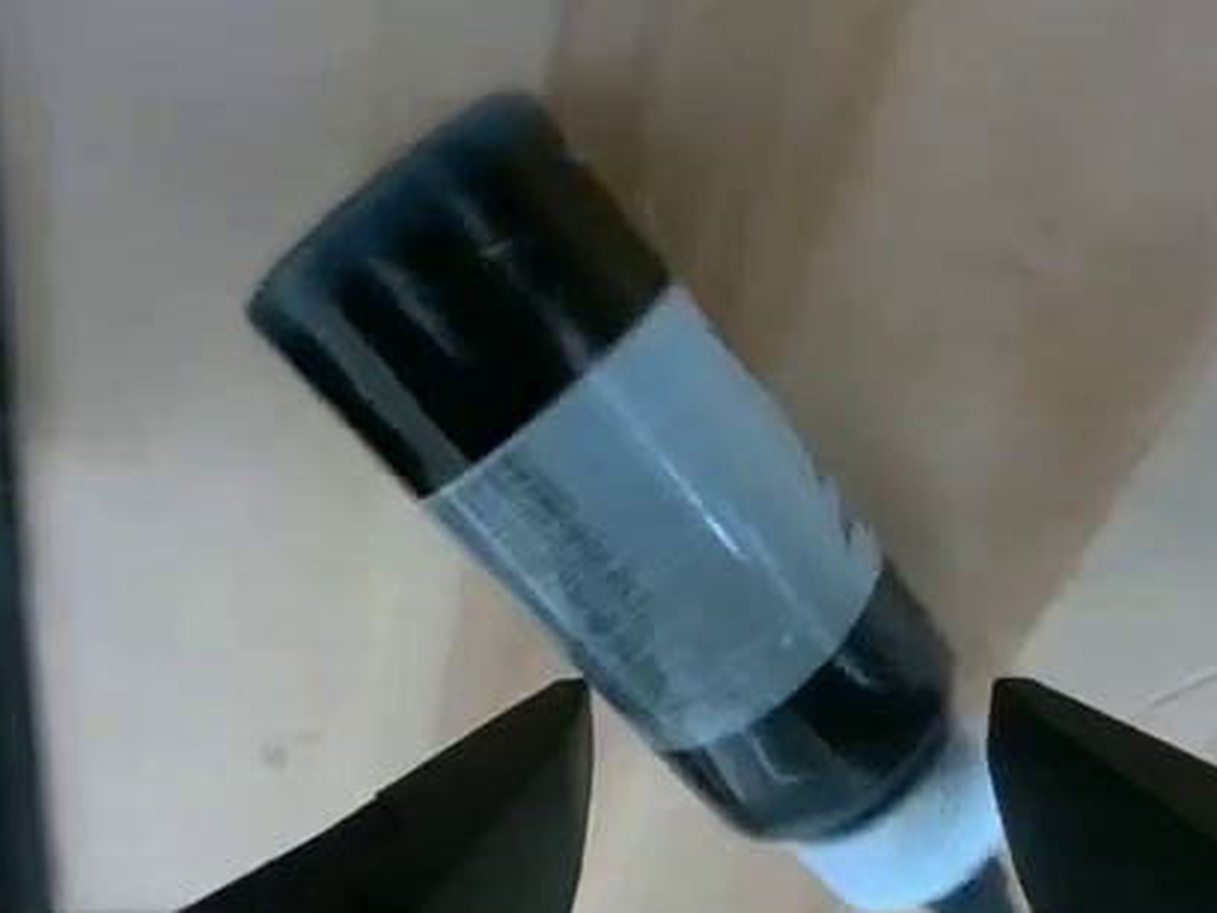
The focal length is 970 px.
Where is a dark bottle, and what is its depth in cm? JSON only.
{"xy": [486, 322], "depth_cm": 8.2}
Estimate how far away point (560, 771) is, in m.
0.087
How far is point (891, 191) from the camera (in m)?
0.099
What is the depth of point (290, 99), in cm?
10.6
